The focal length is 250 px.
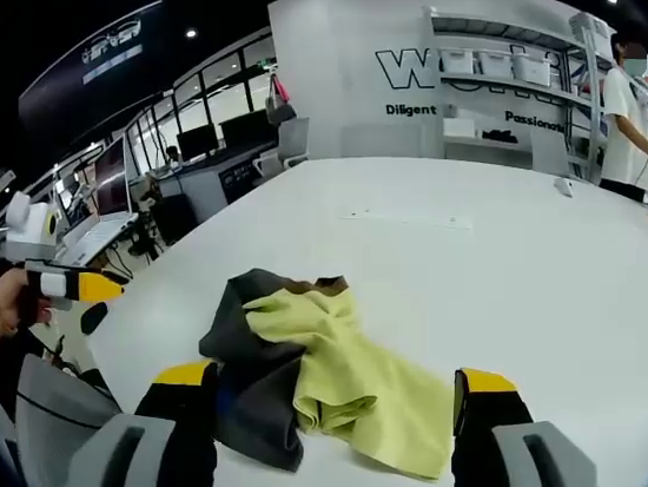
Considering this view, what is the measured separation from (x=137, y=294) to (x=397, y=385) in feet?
1.89

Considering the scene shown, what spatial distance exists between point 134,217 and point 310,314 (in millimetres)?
631

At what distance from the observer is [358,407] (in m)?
0.18

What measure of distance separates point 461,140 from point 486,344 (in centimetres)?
191.4

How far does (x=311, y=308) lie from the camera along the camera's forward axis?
25.4 cm

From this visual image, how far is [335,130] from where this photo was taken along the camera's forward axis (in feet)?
8.37

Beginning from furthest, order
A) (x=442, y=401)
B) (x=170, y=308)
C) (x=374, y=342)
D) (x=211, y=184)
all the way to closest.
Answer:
(x=211, y=184)
(x=170, y=308)
(x=374, y=342)
(x=442, y=401)

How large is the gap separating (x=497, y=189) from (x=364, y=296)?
59.5 centimetres

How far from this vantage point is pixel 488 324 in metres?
0.26

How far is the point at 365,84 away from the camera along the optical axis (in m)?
2.25

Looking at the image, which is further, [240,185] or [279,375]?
[240,185]

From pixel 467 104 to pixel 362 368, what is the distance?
2.73 m

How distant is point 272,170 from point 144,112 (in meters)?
4.74

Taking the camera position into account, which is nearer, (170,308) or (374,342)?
(374,342)

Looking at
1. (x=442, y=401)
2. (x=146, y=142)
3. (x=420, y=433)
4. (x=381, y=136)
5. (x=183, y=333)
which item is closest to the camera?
(x=420, y=433)

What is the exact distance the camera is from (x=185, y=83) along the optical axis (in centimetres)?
352.3

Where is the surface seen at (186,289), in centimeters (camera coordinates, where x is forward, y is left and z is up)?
(44.1, 27.7, -8.9)

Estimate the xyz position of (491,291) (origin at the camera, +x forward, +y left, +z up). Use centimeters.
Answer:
(30.1, -24.7, -6.8)

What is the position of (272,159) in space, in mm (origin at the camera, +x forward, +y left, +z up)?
(2417, 526, 861)

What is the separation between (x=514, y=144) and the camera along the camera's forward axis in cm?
143.7

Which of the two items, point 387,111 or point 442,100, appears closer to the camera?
point 442,100

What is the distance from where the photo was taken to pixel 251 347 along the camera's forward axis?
0.663 ft

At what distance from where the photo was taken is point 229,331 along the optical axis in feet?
0.78
